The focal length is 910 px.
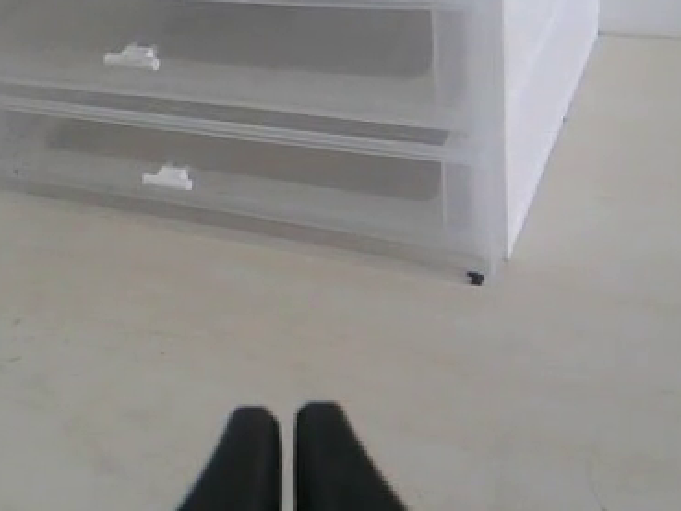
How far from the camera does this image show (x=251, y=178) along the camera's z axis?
46.7 centimetres

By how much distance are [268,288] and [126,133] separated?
0.117 m

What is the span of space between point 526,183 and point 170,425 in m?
0.210

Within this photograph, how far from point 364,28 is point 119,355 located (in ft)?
0.631

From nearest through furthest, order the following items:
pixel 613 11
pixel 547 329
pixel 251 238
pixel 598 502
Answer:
pixel 598 502 → pixel 547 329 → pixel 251 238 → pixel 613 11

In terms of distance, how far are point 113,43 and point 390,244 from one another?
17.2cm

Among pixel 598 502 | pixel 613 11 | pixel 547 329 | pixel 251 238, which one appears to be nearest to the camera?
pixel 598 502

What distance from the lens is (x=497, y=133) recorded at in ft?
1.289

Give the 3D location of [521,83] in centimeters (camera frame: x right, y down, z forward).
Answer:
(8.1, -7.7, 41.1)

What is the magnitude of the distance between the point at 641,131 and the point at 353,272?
0.186 m

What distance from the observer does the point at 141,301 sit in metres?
0.461

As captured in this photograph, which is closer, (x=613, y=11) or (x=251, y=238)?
(x=251, y=238)

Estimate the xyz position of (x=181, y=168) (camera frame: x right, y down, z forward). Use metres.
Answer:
(-0.085, -0.046, 0.480)

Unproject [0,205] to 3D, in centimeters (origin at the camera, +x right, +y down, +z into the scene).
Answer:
(-20.7, -3.0, 54.6)

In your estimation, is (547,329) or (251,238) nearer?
(547,329)

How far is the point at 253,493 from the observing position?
9.3cm

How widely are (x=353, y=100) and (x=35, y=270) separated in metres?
0.205

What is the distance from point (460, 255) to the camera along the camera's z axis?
1.455 ft

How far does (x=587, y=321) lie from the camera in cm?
41.2

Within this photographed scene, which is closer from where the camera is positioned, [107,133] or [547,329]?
[547,329]

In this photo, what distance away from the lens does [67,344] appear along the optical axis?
1.459 ft

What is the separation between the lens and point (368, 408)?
39.0 centimetres

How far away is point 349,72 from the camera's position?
16.08 inches
